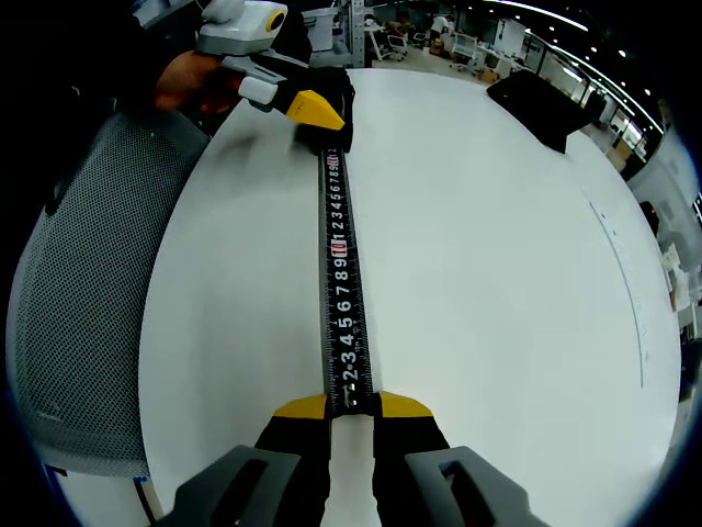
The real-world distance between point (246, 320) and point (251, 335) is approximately 1.2 centimeters.
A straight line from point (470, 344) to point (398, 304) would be 5.4 centimeters long.
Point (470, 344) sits 13.0 centimeters from the camera.
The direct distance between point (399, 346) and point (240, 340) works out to 10.2 centimeters.
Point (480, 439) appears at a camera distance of 10.4 centimeters.
